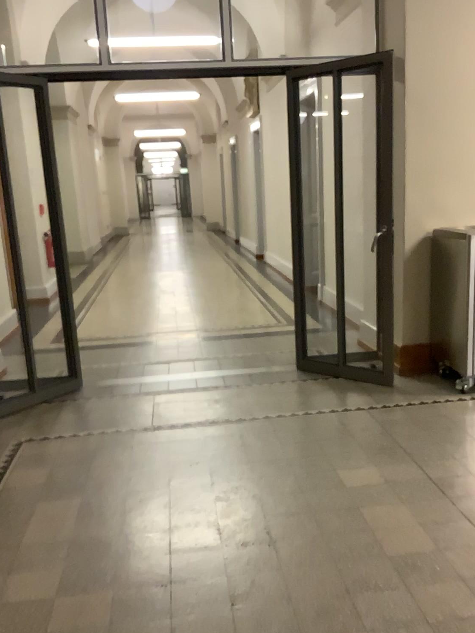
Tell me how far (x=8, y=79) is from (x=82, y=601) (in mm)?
3196

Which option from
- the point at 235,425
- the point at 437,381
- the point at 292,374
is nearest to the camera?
the point at 235,425

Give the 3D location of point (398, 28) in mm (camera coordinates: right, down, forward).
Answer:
(1020, -1814, 4379)

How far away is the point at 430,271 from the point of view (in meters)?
4.66

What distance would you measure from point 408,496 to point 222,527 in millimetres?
819

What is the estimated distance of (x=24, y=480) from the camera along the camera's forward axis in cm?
336

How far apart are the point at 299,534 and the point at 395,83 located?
9.89ft

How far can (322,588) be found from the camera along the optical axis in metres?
2.29

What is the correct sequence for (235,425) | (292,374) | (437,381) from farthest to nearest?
(292,374)
(437,381)
(235,425)

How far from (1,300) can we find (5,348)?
12.3 inches

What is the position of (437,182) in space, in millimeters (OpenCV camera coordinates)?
(1342, -898, 4608)

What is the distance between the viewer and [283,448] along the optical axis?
357cm

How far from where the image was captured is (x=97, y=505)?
9.95 feet

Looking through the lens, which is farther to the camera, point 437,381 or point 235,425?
point 437,381

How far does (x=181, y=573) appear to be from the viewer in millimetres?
2454

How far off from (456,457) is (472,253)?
1.42m

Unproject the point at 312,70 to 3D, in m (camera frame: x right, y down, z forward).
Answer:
(0.49, -1.61, 4.55)

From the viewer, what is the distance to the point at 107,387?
189 inches

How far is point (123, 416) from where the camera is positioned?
4208mm

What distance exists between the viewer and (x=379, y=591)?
225 cm

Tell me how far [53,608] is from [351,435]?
1.89 metres
